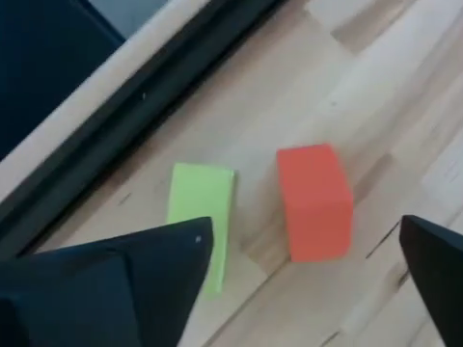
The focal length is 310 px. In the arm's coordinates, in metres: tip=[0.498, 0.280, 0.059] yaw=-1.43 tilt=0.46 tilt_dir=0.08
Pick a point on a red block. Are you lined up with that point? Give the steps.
Red block: pixel (315, 201)
Going straight down, the gripper lands at: (299, 227)
Gap right in the picture ≈ 0.008 m
Gap up in the picture ≈ 0.011 m
Picture right, in the arm's axes = (cos(yaw), sin(yaw)) = (cos(-1.43), sin(-1.43)) = (0.140, -0.990)
Picture up, in the arm's axes = (-sin(yaw), cos(yaw)) = (0.990, 0.140)
Move = gap right × picture right + gap up × picture up = 0.008 × (0.140, -0.990) + 0.011 × (0.990, 0.140) = (0.012, -0.006) m
Goal = tip + move = (0.498, 0.280) + (0.012, -0.006) = (0.510, 0.274) m
Distance to move = √(0.012² + (-0.006)²) = 0.013 m
Lined up (within 0.02 m)? 0.013 < 0.02, so yes
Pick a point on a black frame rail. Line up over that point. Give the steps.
Black frame rail: pixel (160, 96)
Going straight down, the gripper lands at: (299, 227)
Gap right in the picture ≈ -0.066 m
Gap up in the picture ≈ 0.062 m
Picture right, in the arm's axes = (cos(yaw), sin(yaw)) = (cos(-1.43), sin(-1.43)) = (0.140, -0.990)
Picture up, in the arm's axes = (-sin(yaw), cos(yaw)) = (0.990, 0.140)
Move = gap right × picture right + gap up × picture up = -0.066 × (0.140, -0.990) + 0.062 × (0.990, 0.140) = (0.052, 0.074) m
Goal = tip + move = (0.498, 0.280) + (0.052, 0.074) = (0.550, 0.354) m
Distance to move = √(0.052² + 0.074²) = 0.090 m
Lined up before moving (within 0.02 m)? 0.090 ≥ 0.02, so no
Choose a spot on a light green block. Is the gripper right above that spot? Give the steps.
Light green block: pixel (202, 195)
Going straight down, the gripper lands at: (299, 227)
Gap right in the picture ≈ -0.045 m
Gap up in the picture ≈ 0.016 m
Picture right, in the arm's axes = (cos(yaw), sin(yaw)) = (cos(-1.43), sin(-1.43)) = (0.140, -0.990)
Picture up, in the arm's axes = (-sin(yaw), cos(yaw)) = (0.990, 0.140)
Move = gap right × picture right + gap up × picture up = -0.045 × (0.140, -0.990) + 0.016 × (0.990, 0.140) = (0.010, 0.047) m
Goal = tip + move = (0.498, 0.280) + (0.010, 0.047) = (0.508, 0.327) m
Distance to move = √(0.010² + 0.047²) = 0.048 m
Lined up (within 0.02 m)? 0.048 ≥ 0.02, so no
